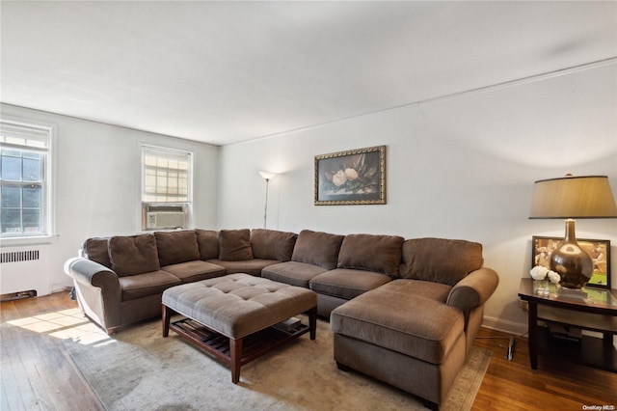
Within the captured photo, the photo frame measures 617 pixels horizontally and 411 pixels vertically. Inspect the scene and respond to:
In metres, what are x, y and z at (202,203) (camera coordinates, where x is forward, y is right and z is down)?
(5.36, -2.05, -0.05)

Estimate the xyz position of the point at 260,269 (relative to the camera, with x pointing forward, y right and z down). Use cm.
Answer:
(347, -60, 80)

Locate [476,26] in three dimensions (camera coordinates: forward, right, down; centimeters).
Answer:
(184, 112, -119)

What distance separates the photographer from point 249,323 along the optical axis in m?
1.89

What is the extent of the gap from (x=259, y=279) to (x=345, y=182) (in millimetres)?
1730

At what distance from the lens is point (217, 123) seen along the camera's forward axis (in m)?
4.07

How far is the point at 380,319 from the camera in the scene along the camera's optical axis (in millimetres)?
1769

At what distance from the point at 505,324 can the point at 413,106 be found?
8.02 feet

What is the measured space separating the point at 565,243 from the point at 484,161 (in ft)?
3.29

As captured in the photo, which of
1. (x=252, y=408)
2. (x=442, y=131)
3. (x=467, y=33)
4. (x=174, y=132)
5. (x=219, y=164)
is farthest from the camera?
(x=219, y=164)

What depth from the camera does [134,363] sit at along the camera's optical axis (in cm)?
206

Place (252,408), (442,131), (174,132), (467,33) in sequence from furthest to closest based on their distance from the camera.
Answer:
(174,132) > (442,131) > (467,33) > (252,408)

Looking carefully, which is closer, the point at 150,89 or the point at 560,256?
the point at 560,256

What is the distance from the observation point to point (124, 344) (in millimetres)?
2334

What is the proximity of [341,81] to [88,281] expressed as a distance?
9.68 ft

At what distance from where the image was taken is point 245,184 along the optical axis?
5086 mm

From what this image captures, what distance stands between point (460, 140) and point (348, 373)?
8.14 ft

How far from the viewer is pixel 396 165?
334 cm

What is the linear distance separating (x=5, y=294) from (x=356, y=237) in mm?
4349

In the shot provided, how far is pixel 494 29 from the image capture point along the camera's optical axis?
1868 mm

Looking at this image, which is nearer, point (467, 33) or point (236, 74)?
point (467, 33)

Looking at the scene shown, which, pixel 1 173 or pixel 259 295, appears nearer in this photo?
pixel 259 295

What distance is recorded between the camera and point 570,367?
205 cm
